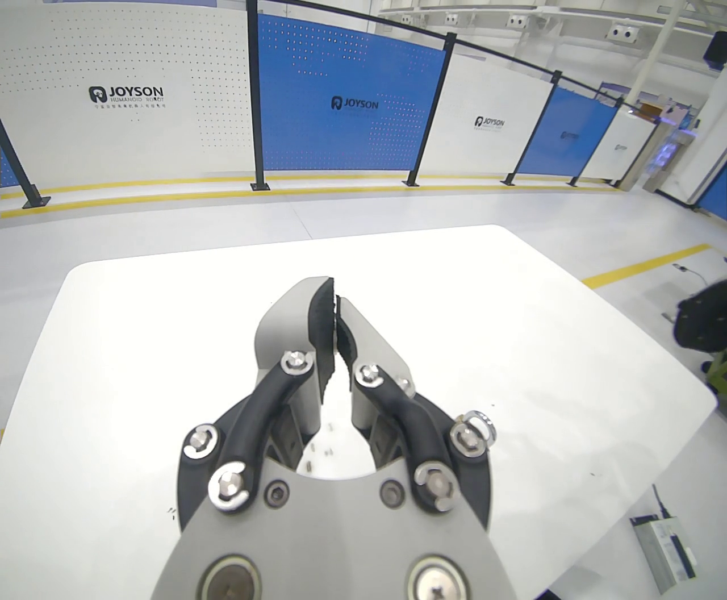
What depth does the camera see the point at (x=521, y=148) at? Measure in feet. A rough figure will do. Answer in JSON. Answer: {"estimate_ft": 10}
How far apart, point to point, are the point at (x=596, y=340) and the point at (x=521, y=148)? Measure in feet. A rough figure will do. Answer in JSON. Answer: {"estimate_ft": 11}
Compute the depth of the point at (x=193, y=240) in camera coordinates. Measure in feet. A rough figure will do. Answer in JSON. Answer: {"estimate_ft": 5}
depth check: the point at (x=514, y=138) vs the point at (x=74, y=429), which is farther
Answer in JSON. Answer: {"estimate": "point at (x=514, y=138)"}
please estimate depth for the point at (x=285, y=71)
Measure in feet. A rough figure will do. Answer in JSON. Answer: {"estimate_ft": 6}
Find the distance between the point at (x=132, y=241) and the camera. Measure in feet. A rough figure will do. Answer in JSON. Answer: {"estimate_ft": 5}
